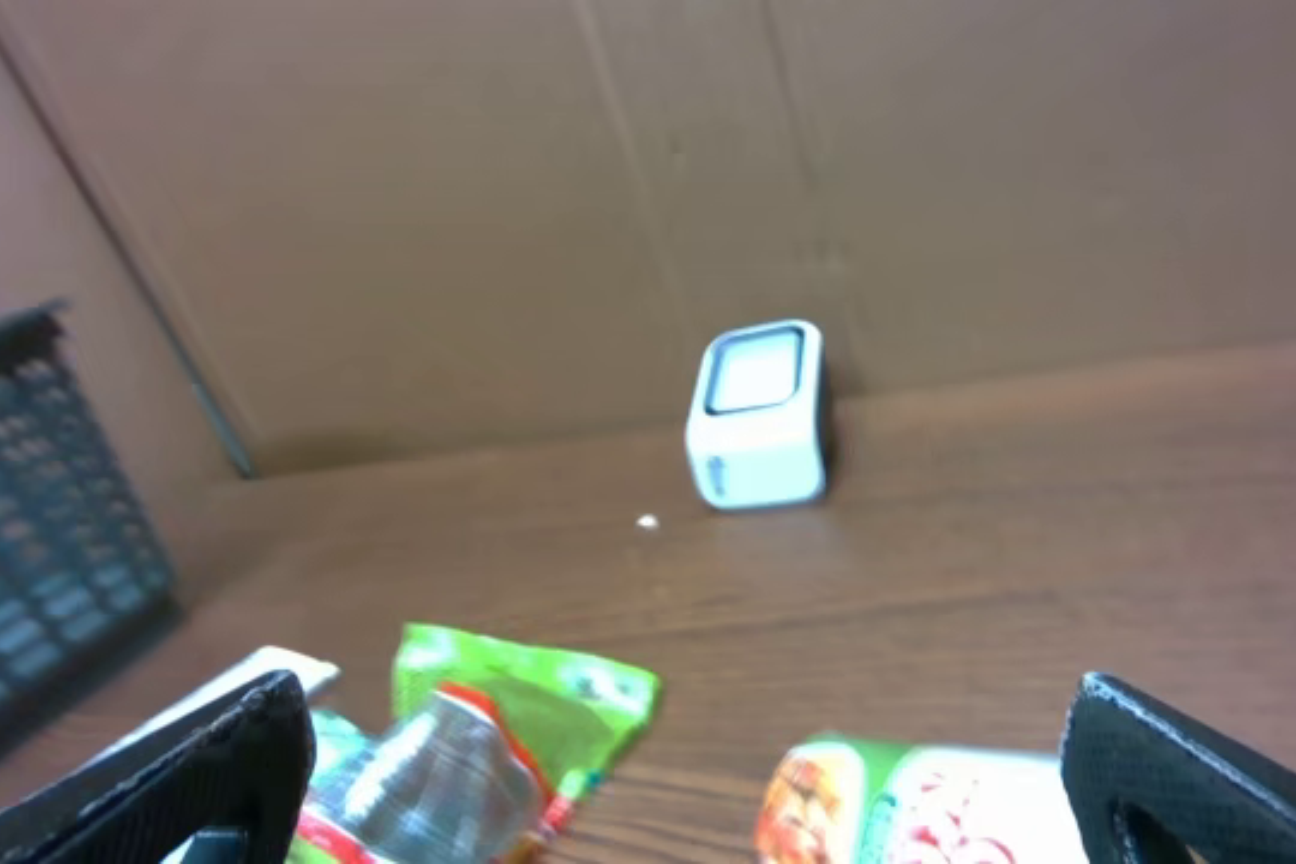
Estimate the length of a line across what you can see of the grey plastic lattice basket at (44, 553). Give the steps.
Real span ≈ 27.5 cm
Edges: (46, 308), (46, 680)
Apparent span = 680 − 308 = 372 px
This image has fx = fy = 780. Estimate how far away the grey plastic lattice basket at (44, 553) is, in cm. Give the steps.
Distance from the camera = focal length × real span ÷ apparent span = 780 × 27.5 ÷ 372 = 57.7 cm
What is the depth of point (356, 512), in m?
0.773
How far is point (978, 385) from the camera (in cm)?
59.9
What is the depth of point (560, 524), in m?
0.611
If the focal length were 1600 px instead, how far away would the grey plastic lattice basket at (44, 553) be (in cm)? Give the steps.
Distance from the camera = focal length × real span ÷ apparent span = 1600 × 27.5 ÷ 372 = 118.3 cm
